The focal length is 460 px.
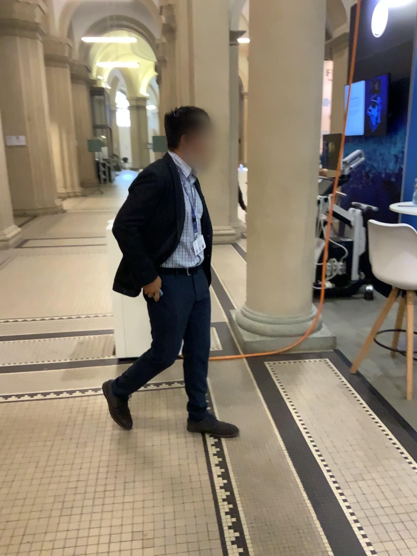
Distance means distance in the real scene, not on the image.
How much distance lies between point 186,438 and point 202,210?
1.23m

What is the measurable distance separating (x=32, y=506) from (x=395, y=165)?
13.6ft

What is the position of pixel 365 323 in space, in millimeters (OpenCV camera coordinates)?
(1353, 411, 4043)

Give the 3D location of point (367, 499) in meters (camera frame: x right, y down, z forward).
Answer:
(0.70, 0.99, 2.06)

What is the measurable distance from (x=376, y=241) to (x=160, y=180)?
4.91 ft

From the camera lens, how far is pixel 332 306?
176 inches

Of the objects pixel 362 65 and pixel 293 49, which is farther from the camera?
pixel 362 65

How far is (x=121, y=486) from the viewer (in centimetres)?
217

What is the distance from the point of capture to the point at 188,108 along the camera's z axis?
2117 millimetres

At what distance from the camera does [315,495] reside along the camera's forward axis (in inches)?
82.1

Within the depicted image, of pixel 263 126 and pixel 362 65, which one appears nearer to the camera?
pixel 263 126

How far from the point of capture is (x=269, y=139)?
10.6 feet

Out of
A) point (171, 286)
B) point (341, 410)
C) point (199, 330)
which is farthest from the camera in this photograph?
point (341, 410)

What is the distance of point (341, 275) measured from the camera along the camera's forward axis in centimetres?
472

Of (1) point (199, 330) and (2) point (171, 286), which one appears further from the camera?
(1) point (199, 330)

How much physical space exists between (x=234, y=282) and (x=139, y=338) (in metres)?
1.90

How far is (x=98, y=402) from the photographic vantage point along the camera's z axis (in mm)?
2895

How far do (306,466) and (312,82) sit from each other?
8.03 ft

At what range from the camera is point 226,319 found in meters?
3.96

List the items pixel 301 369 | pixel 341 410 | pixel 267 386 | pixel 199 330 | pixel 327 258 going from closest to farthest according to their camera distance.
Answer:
pixel 199 330
pixel 341 410
pixel 267 386
pixel 301 369
pixel 327 258

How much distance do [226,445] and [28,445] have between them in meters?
1.06

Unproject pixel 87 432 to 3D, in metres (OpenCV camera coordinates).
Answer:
(-0.68, 0.87, 2.59)

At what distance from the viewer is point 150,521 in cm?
196
